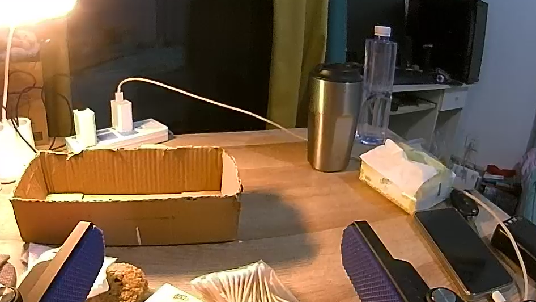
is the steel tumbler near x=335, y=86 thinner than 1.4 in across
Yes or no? no
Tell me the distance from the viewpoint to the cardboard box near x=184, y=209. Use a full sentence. The range from the camera to the cardboard box near x=184, y=209 is 35.3 cm.
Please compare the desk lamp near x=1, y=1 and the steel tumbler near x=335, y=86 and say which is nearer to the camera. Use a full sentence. In this photo, of the desk lamp near x=1, y=1 and the steel tumbler near x=335, y=86, the one closer to the camera is the desk lamp.
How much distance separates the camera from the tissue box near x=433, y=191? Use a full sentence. From the lens, the tissue box near x=433, y=191 is about 41.4 cm away.
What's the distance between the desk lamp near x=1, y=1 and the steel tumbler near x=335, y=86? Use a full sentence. From the desk lamp near x=1, y=1 to the steel tumbler near x=335, y=86 it is 47.2 cm.
